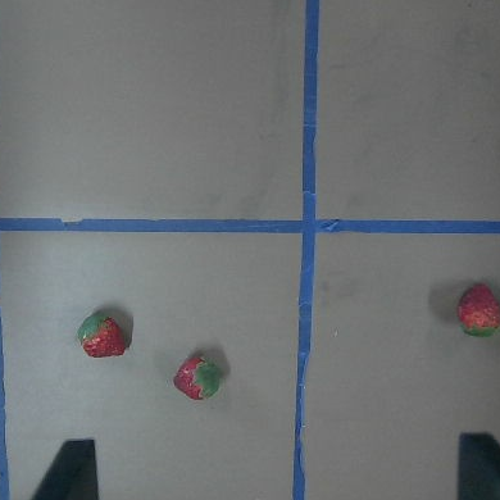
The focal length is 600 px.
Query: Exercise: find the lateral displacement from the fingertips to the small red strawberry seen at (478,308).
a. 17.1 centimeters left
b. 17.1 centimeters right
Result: b
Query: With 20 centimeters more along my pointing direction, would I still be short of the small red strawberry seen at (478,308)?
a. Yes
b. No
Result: a
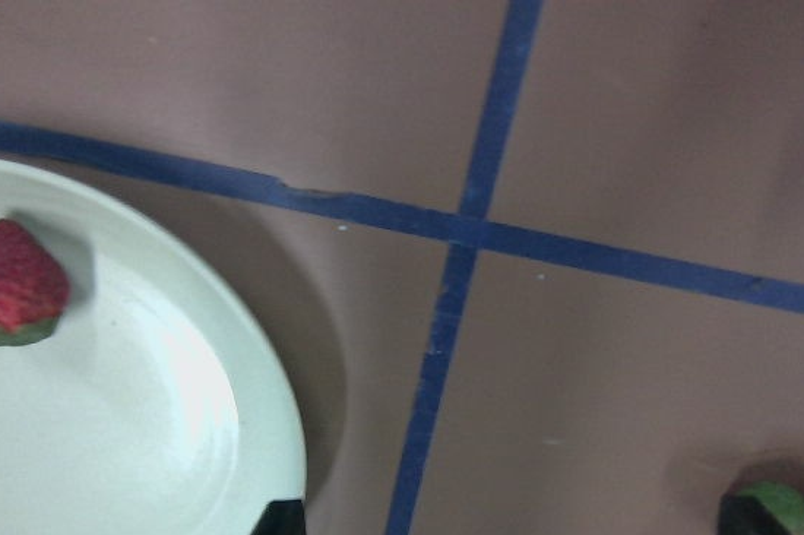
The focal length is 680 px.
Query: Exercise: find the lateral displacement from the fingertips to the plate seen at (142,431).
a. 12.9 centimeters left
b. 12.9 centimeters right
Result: a
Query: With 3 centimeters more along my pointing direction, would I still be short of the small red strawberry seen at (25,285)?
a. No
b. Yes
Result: b
